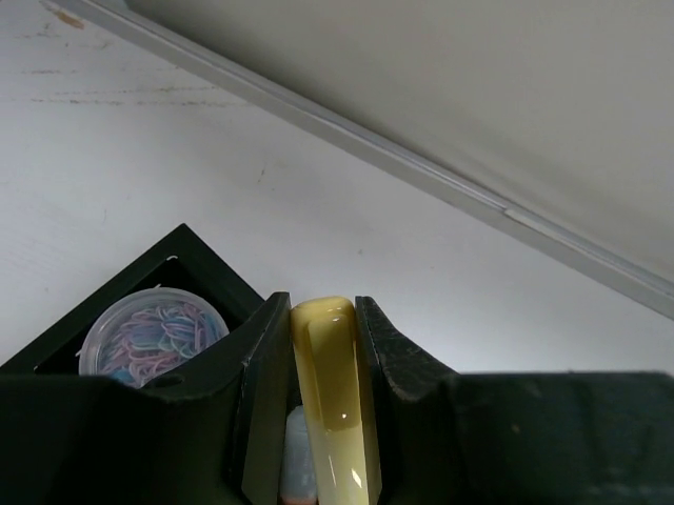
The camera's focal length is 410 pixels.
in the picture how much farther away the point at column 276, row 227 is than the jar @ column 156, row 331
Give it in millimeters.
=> 179 millimeters
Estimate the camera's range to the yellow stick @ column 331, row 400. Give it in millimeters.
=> 146 millimeters
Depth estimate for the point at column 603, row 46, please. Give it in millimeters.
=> 273 millimeters
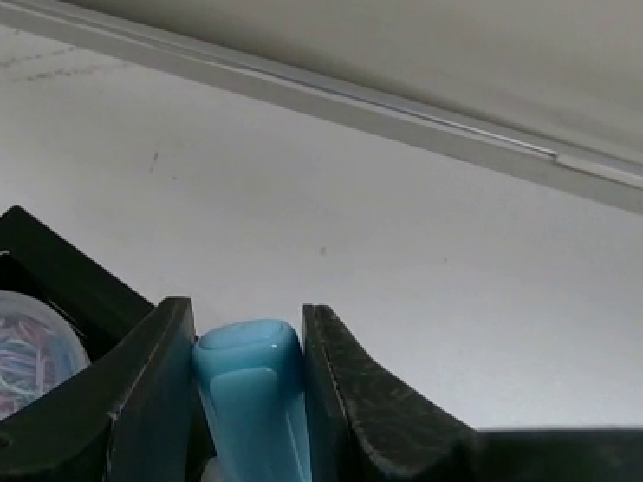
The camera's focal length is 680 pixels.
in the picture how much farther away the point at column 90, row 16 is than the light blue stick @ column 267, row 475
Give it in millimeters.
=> 323 millimeters
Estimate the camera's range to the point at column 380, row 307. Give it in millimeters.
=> 363 millimeters
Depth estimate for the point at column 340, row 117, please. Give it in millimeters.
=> 428 millimeters
